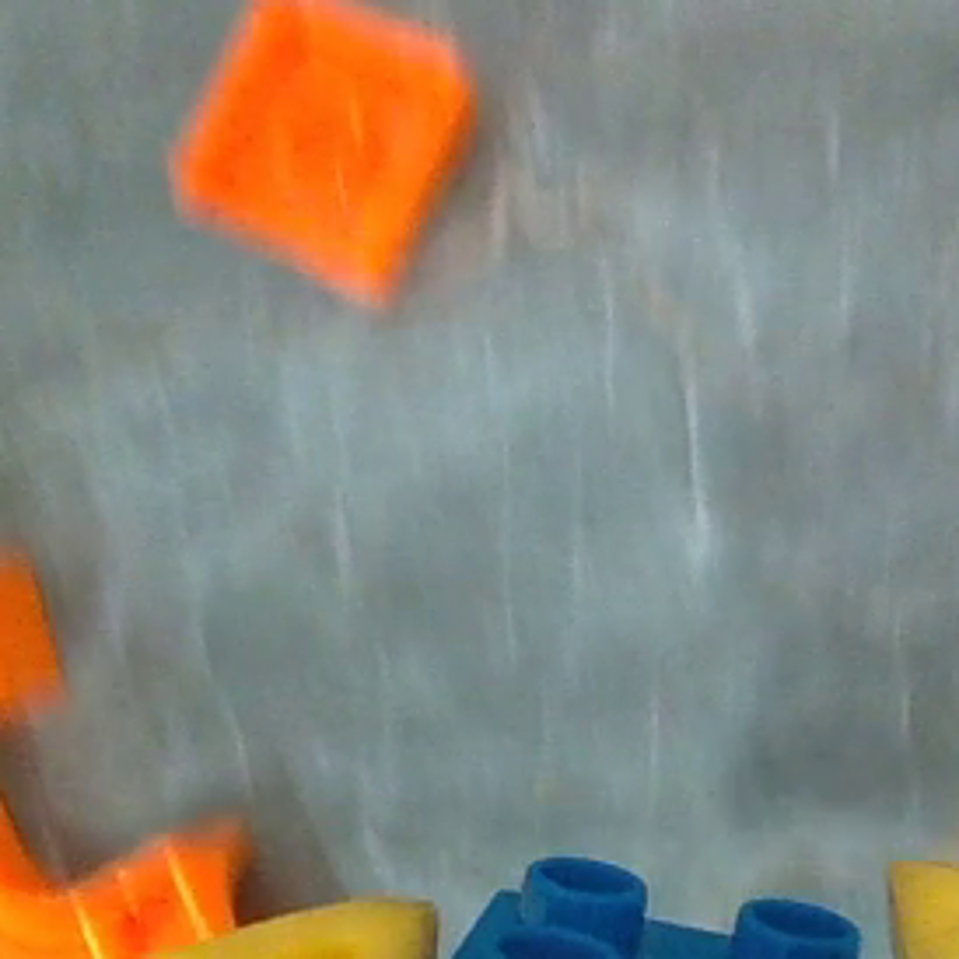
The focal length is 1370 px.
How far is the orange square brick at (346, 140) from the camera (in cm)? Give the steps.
Actual span ~ 3.6 cm
Edges: (211, 73), (448, 192)
Span in the image = sqrt((448 - 211)**2 + (192 - 73)**2) = 265 px
Distance = focal length * actual span / span in the image = 1370 * 3.6 / 265 = 18.6 cm
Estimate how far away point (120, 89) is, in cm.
20.7
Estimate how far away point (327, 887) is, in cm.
18.4
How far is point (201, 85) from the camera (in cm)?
20.4
